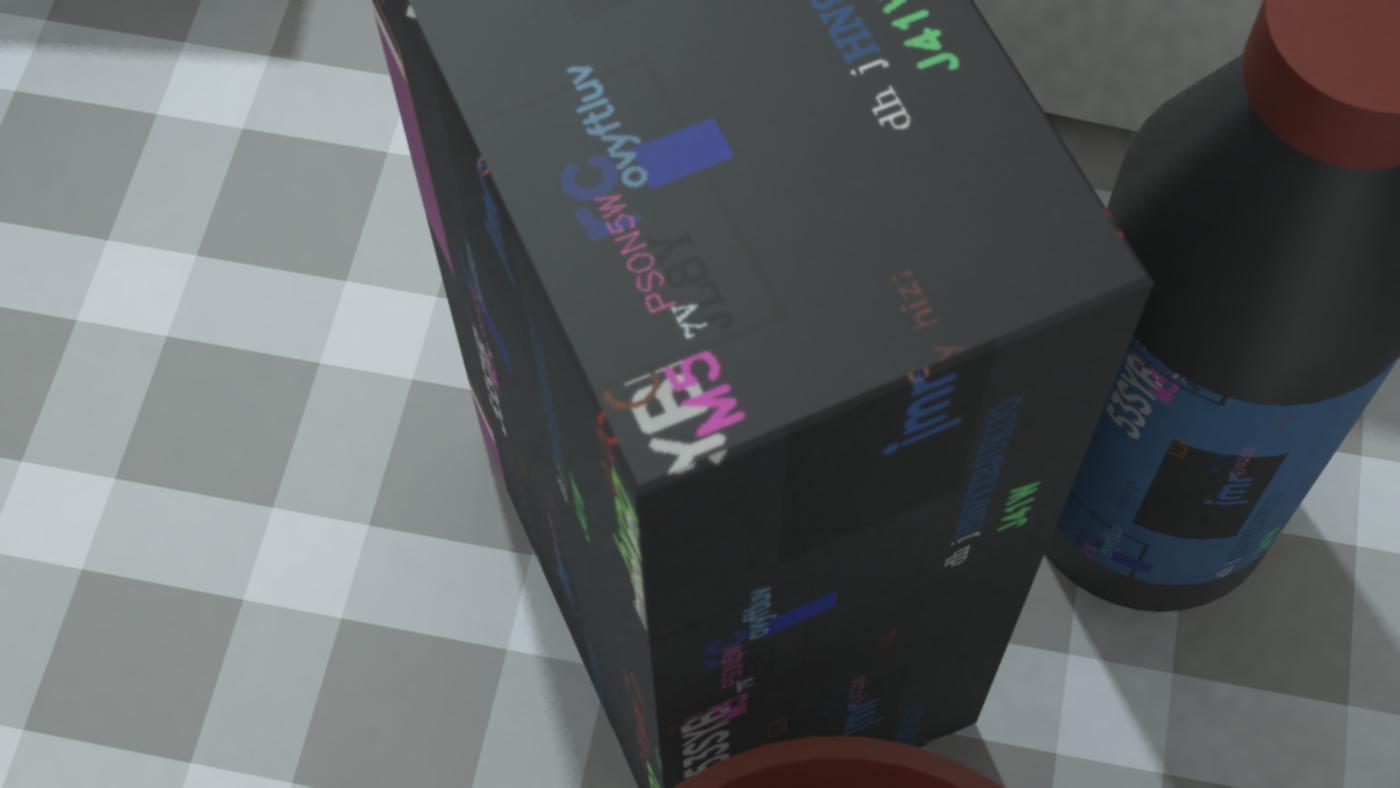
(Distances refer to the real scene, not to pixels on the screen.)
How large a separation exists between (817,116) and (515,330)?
5.4 cm

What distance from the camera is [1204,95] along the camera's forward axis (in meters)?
0.281

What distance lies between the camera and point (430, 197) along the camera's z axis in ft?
0.987

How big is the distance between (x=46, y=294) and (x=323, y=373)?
64mm

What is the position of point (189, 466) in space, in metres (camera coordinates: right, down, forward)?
(-0.104, 0.015, 0.395)

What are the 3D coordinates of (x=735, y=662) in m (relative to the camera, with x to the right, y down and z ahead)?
(0.005, 0.038, 0.272)

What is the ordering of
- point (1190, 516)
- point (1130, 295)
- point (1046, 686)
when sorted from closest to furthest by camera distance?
point (1130, 295) < point (1190, 516) < point (1046, 686)

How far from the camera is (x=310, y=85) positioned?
0.437 m

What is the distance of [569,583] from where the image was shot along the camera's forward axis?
0.333 m

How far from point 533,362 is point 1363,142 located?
0.112m

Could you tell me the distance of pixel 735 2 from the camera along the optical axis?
0.235 m

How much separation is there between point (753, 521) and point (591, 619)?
96 millimetres

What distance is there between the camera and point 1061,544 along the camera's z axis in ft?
1.229

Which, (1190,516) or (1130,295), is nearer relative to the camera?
(1130,295)

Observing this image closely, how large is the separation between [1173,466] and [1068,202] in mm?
113

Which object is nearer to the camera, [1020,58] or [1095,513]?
[1095,513]

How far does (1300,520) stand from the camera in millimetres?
388

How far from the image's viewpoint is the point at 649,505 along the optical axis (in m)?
0.211

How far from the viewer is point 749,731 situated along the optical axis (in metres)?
0.306

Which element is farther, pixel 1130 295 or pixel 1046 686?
pixel 1046 686

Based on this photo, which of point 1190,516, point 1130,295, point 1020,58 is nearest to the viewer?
point 1130,295

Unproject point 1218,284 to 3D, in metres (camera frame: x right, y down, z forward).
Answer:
(0.075, -0.016, 0.280)

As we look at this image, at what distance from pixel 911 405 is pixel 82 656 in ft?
0.722
